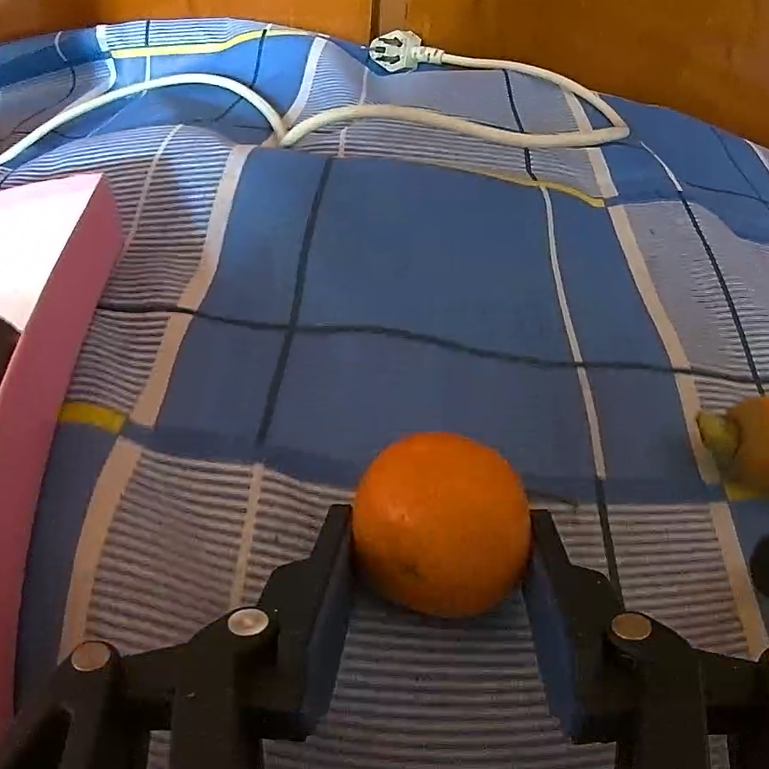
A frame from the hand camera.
Image-space vertical direction needed to move the blue checked cloth seen at (366, 285) onto the orange seen at (443, 536): up or down?
down
Thinking about the blue checked cloth seen at (366, 285), would the orange seen at (443, 536) need to go farther away from the camera or closer to the camera to end up in the same spot?
farther
Is a gripper opening of 2 cm wide enough to fit around the orange seen at (443, 536)? Yes or no?
no
